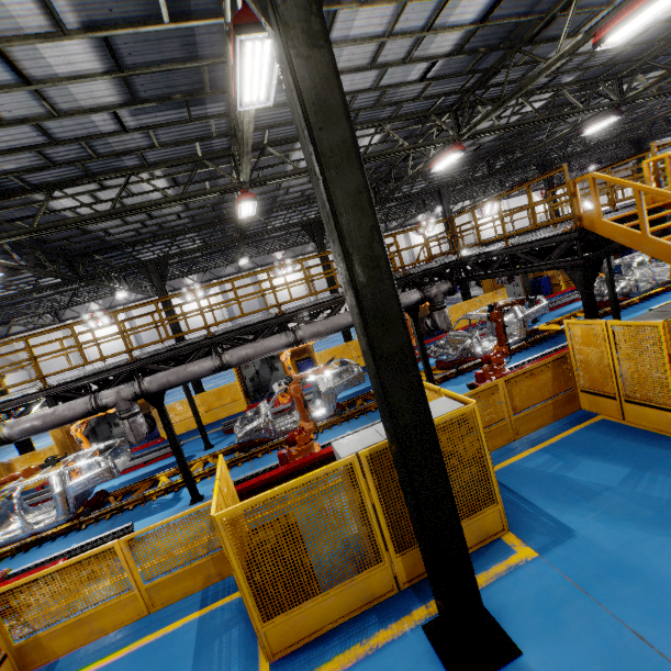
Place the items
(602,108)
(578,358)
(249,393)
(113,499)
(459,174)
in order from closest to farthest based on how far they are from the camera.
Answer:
(578,358) → (113,499) → (602,108) → (249,393) → (459,174)

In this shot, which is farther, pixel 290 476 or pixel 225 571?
pixel 290 476

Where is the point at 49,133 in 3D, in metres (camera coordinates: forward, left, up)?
(7.27, 5.87, 4.16)

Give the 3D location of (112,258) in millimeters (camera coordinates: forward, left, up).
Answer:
(18473, 11685, 4027)

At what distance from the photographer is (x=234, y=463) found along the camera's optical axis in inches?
438

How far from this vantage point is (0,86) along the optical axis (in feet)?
18.9

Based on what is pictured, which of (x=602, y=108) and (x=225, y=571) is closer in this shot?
(x=225, y=571)

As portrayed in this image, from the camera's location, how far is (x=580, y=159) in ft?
112

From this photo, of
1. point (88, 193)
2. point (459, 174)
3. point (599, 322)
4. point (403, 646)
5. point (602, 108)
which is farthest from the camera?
point (459, 174)

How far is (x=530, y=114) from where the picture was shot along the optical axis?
618 inches

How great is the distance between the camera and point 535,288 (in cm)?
2258

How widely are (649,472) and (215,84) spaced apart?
10925 millimetres

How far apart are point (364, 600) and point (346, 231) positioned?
16.7 ft

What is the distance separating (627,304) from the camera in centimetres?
1513

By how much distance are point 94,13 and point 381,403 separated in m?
6.72

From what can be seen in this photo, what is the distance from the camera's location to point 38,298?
2200 cm

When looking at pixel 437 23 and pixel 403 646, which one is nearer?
pixel 403 646

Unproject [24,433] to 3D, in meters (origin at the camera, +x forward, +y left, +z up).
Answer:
(8.01, 7.09, -2.23)

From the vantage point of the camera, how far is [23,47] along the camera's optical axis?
5.22 meters

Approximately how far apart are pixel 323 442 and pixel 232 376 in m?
18.6

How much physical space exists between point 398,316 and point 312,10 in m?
2.81

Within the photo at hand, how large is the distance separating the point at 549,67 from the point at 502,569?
10936 millimetres

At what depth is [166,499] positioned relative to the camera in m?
10.3
